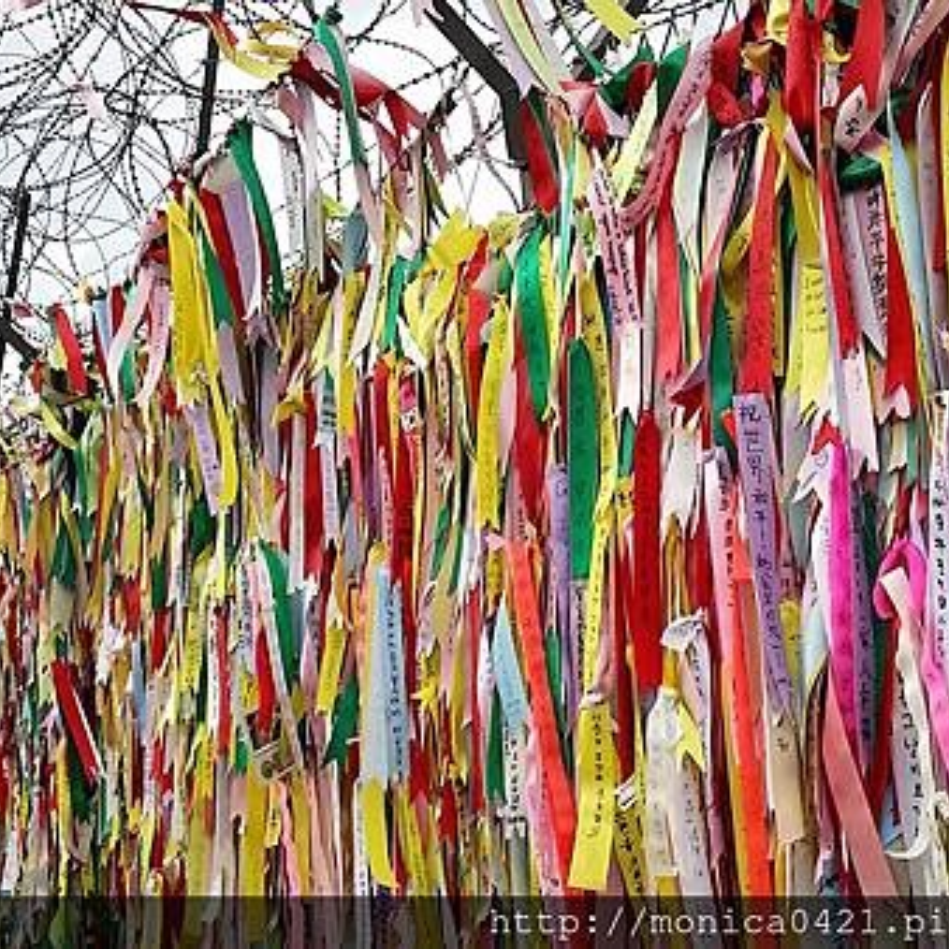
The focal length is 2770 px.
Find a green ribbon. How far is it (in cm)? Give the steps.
Pixel: (582, 453)
Endpoints: (582, 341), (582, 579)
Span in the image = 579 - 341 = 238 px
Actual span ≈ 28.0 cm
Depth = focal length · actual span / span in the image = 2770 · 28.0 / 238 = 325.9 cm
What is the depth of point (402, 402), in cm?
353.3
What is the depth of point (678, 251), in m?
3.140
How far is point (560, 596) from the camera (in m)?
3.272
